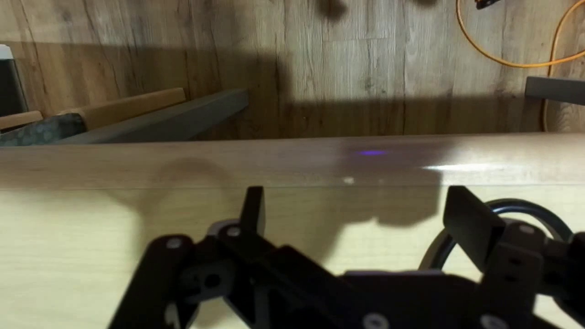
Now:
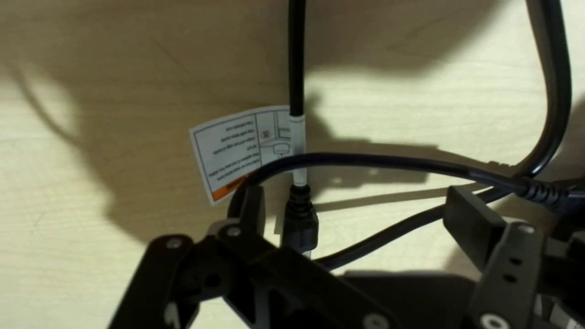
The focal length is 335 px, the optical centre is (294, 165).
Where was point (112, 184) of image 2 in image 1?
out of view
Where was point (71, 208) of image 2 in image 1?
out of view
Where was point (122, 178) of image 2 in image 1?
out of view
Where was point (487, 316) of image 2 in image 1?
on the gripper
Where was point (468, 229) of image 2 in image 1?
on the gripper
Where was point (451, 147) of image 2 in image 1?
out of view
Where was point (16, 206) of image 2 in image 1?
out of view
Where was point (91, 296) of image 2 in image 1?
out of view
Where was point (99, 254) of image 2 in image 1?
out of view
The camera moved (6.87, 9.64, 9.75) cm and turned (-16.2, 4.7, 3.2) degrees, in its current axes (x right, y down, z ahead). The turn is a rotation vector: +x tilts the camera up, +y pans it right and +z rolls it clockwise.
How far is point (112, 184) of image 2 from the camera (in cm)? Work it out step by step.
Match in image 1: out of view, so can't triangulate
Depth by eye ≈ 21.5 cm
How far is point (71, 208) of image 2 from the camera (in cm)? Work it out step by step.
Match in image 1: out of view, so can't triangulate
Depth by eye ≈ 22.6 cm
